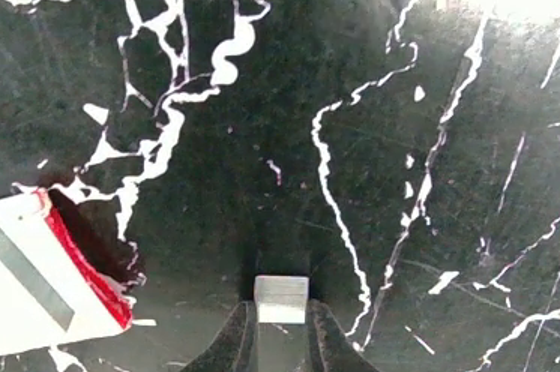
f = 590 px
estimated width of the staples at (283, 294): 0.013 m.
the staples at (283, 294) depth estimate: 0.147 m.
